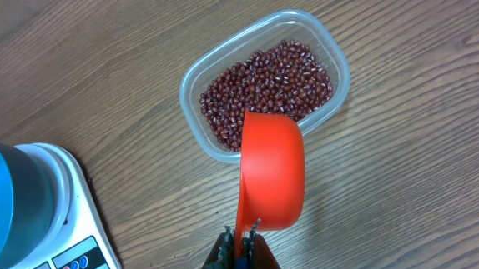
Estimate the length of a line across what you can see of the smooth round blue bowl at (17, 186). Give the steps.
Real span ≈ 12.0 cm
Edges: (18, 150), (18, 261)
Span in pixels = 261 − 150 = 111 px
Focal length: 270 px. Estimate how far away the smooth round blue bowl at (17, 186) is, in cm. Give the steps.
Depth = focal length × real span ÷ span in pixels = 270 × 12.0 ÷ 111 = 29.2 cm
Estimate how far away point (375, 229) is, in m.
0.29
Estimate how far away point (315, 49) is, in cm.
27.9
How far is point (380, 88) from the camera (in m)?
0.31
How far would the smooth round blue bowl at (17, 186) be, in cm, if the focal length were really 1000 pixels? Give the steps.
Depth = focal length × real span ÷ span in pixels = 1000 × 12.0 ÷ 111 = 108.1 cm
